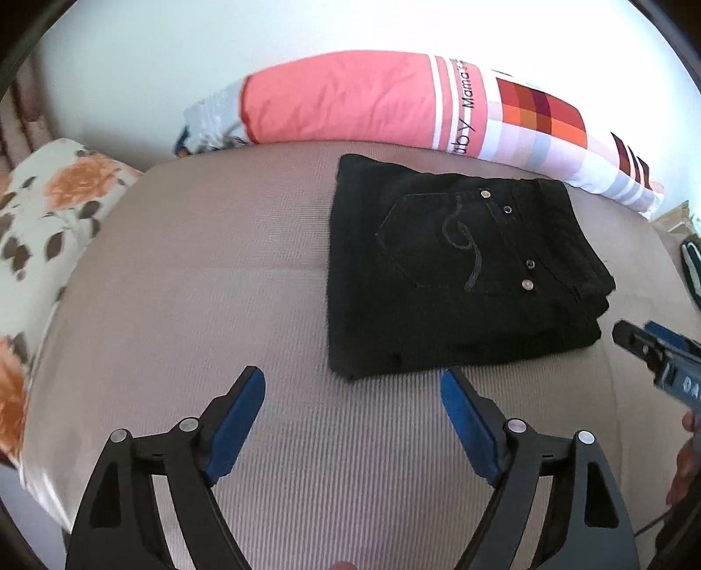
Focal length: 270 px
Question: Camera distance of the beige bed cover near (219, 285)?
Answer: ~22.7 cm.

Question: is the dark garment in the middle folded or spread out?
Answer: Folded

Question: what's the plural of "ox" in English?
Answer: Oxen

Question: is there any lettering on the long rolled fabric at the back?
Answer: Yes, there's some lettering.

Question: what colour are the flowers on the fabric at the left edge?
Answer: The flowers are orange.

